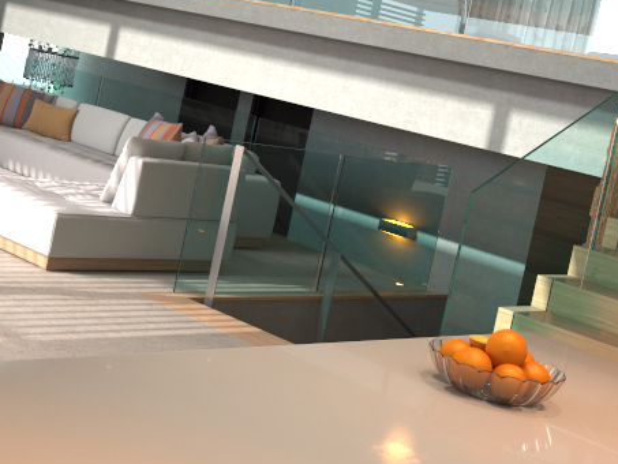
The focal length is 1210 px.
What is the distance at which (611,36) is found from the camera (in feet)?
26.3

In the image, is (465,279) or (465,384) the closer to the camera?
(465,384)

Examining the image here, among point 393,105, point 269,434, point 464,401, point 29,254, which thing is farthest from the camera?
point 393,105

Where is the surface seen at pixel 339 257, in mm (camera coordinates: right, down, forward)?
(200, 166, 8262)

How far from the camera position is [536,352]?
346 cm

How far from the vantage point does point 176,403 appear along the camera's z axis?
2.26 metres

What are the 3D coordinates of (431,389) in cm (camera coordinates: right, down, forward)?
(27, 35, 279)

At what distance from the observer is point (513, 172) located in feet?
19.7

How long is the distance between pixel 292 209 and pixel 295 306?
2.16 ft

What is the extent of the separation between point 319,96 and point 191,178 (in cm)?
212

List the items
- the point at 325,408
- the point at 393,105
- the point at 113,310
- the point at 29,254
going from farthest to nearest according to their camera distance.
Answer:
the point at 393,105 → the point at 29,254 → the point at 113,310 → the point at 325,408

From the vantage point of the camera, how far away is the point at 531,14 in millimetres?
8390

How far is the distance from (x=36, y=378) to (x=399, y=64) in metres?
7.26

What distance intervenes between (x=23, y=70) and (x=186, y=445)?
459 inches

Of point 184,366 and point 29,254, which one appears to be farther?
point 29,254

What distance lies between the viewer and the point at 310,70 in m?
9.78

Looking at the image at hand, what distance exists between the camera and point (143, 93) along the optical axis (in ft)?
38.8

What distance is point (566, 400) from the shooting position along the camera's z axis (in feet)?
9.76

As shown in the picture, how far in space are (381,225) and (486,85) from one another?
4.17 ft

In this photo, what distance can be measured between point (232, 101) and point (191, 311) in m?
6.06

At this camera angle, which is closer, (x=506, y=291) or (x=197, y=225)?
(x=506, y=291)

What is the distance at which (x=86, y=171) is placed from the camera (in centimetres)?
968

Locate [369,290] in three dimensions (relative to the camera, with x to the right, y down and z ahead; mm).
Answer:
(422, 405, 8714)
